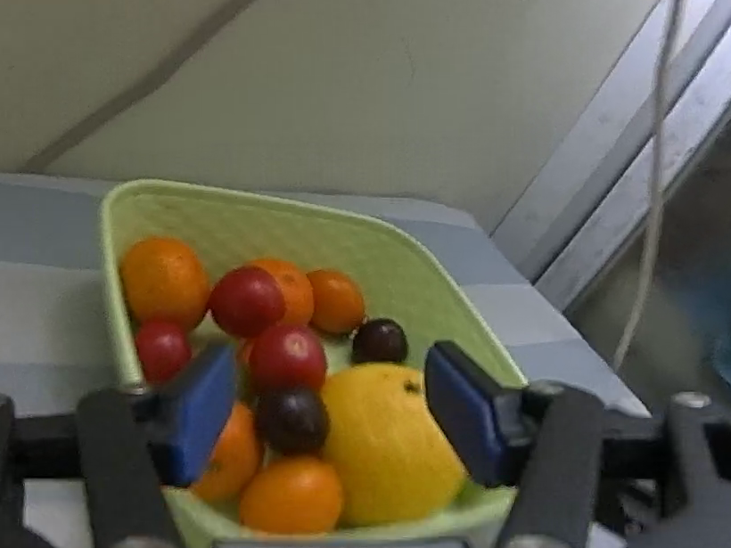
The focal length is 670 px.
### If the light green basket @ (236, 208) slid sideways at a constant speed, which way, right or left, would get it out of the photo sooner?
left

### If the image were mistakenly rotated a full 360 degrees, which side of centre would the light green basket @ (236, 208) land on, right or left?
left

